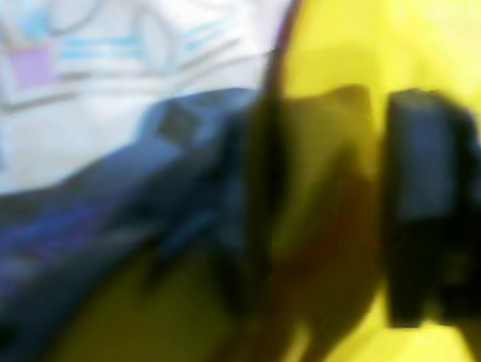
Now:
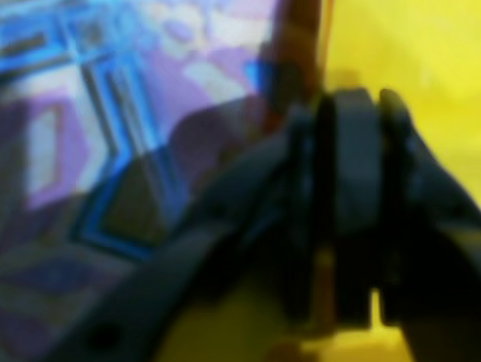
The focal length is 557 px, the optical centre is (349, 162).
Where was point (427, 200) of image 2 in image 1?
on the gripper
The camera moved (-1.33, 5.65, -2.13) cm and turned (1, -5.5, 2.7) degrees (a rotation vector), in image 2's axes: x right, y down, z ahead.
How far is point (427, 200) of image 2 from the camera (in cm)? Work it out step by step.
Same point in image 1: it moves with the camera, so can't triangulate
Depth by eye ≈ 8.9 cm
